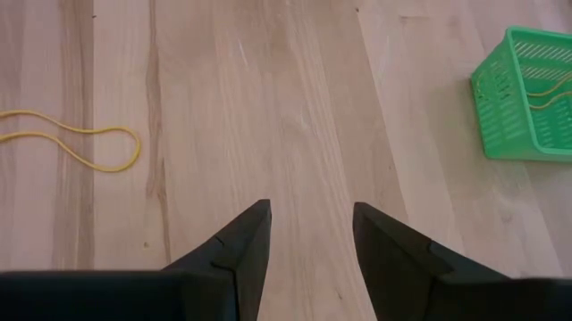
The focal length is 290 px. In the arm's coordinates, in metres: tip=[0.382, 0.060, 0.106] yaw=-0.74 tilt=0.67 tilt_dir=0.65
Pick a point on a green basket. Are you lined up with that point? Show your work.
Green basket: pixel (525, 133)
Where the gripper would land if it went straight down: (280, 230)
Gap right in the image ~ 0.188 m
Gap up in the image ~ 0.073 m
Image right, in the arm's axes = (cos(yaw), sin(yaw)) = (cos(-0.74), sin(-0.74)) = (0.738, -0.674)
Image up, in the arm's axes = (-sin(yaw), cos(yaw)) = (0.674, 0.738)
Move = gap right * image right + gap up * image up = 0.188 * (0.738, -0.674) + 0.073 * (0.674, 0.738) = (0.188, -0.073) m
New position = tip + move = (0.382, 0.060) + (0.188, -0.073) = (0.570, -0.013) m
Length of the move = sqrt(0.188**2 + (-0.073)**2) = 0.202 m
Lined up (within 0.02 m)? 0.202 >= 0.02, so no
